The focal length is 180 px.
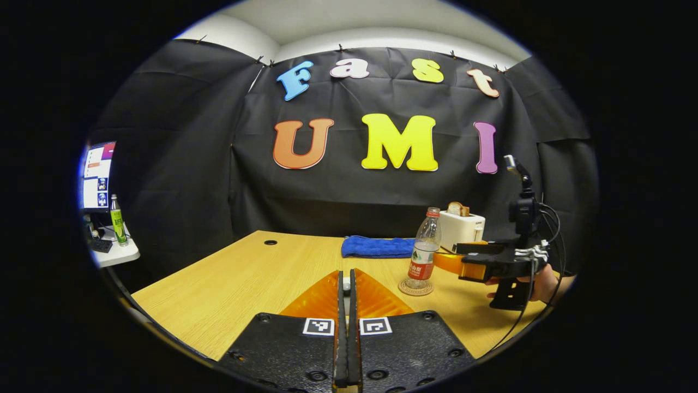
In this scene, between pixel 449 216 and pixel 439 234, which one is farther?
pixel 449 216

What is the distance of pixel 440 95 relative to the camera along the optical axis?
0.679 meters

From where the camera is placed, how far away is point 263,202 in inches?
30.99

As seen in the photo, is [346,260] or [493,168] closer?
[346,260]

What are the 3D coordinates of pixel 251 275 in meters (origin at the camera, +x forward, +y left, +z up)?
(0.349, 0.238, -0.207)

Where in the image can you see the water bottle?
(424, 248)

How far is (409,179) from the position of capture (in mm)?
708

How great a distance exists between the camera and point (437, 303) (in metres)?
0.264

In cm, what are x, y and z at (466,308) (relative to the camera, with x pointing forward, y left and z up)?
(22.2, -23.8, -24.4)

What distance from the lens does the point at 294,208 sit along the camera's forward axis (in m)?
0.767

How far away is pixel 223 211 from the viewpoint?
0.724 m

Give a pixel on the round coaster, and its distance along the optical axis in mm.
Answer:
[415,287], 330 mm

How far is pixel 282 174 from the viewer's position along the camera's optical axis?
0.772 meters

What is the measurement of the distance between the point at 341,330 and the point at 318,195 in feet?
2.316

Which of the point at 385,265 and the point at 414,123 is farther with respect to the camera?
the point at 414,123

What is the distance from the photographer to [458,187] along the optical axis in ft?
2.206

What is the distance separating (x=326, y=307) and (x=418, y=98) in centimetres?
98.8

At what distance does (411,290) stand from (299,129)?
34.56 inches

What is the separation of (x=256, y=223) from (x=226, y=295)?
0.612m
